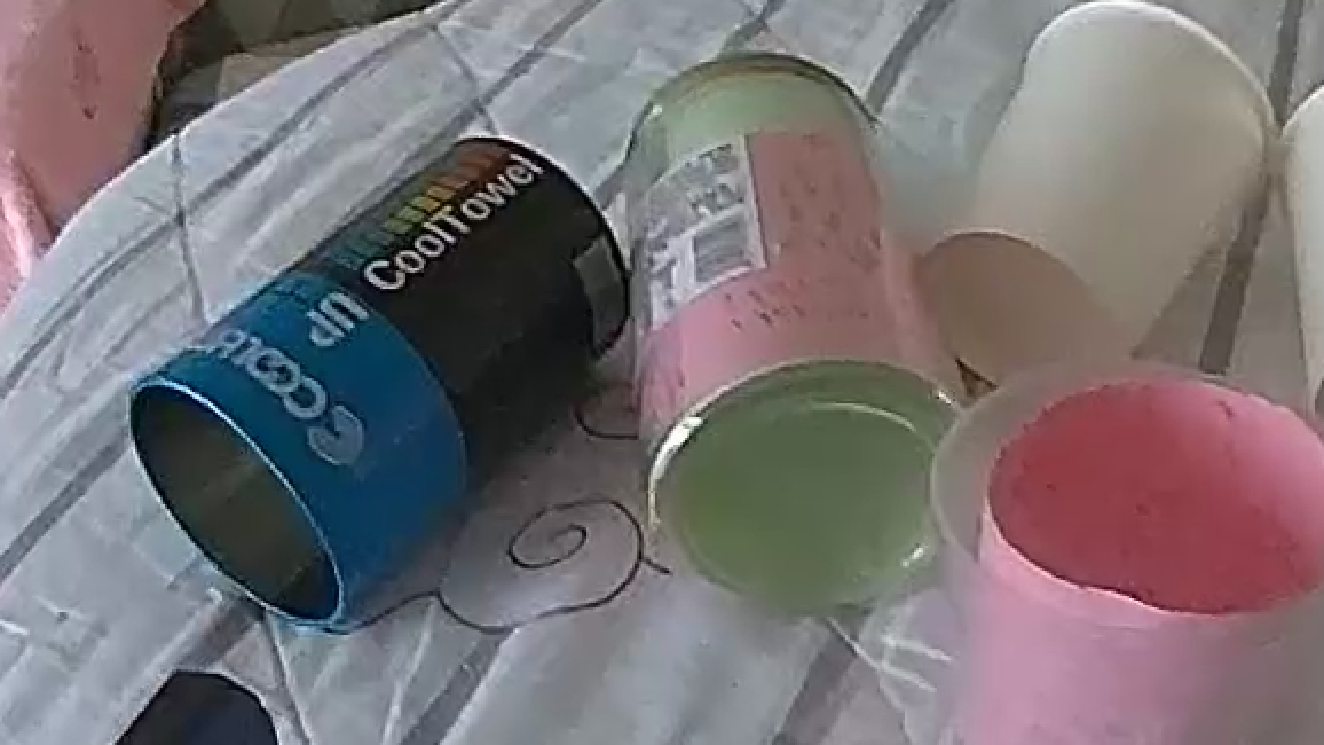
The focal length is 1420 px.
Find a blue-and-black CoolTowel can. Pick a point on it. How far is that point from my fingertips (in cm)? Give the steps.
Where the fingertips would meet: pixel (846, 644), depth ~ 13.1 cm
Blue-and-black CoolTowel can: pixel (328, 427), depth ~ 26.1 cm
Forward = object depth - fingertip depth = 26.1 - 13.1 = 13.0 cm
Right of the fingertips ~ -10.1 cm
Down from the fingertips ~ -0.5 cm
Total distance = sqrt(forward**2 + right**2 + down**2) = sqrt(13.0**2 + (-10.1)**2 + (-0.5)**2) = 16.5 cm
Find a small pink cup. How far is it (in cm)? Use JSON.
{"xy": [1169, 530], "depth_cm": 23.7}
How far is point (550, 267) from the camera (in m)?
0.312
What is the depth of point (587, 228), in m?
0.323
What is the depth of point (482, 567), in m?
0.298
